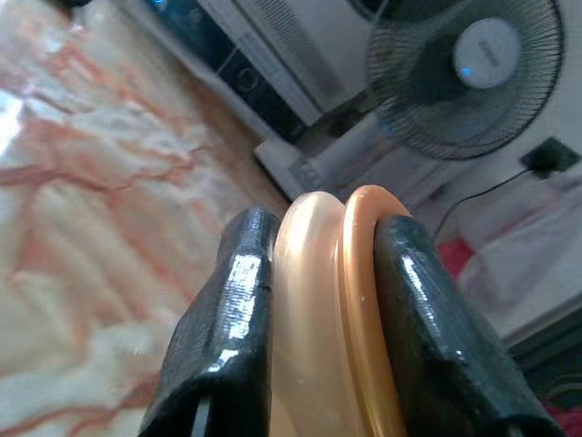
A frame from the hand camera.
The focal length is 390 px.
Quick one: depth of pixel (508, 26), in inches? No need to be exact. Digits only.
25
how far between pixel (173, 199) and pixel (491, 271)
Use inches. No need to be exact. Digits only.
27
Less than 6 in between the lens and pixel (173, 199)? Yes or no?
no
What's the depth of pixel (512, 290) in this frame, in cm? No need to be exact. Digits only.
77
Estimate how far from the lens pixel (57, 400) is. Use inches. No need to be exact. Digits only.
6
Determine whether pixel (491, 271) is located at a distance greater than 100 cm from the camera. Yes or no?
no
